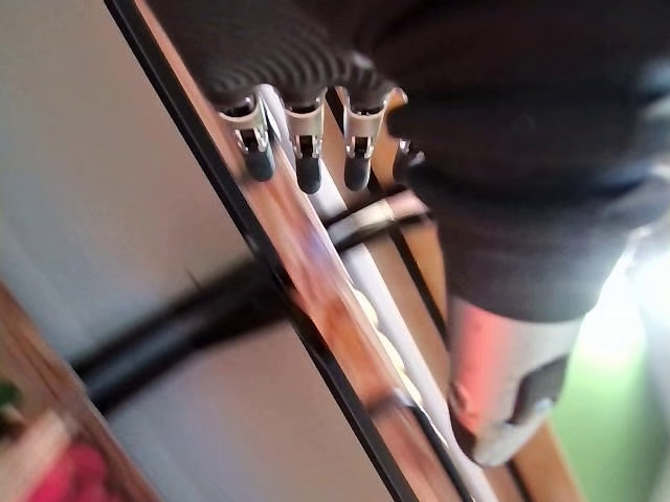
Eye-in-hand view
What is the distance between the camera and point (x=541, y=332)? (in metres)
0.069m

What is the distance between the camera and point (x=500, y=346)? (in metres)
0.074m

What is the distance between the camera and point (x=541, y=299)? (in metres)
0.064m

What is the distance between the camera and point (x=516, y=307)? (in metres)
0.067m

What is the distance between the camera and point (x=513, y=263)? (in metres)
0.061m

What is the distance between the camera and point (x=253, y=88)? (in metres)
0.094m

